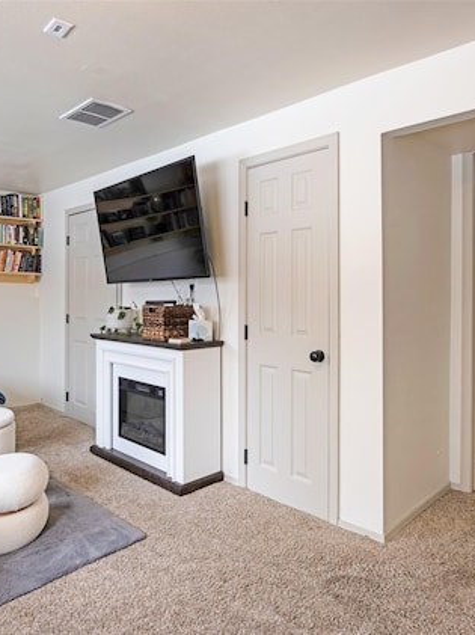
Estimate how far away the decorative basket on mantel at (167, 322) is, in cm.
324.0
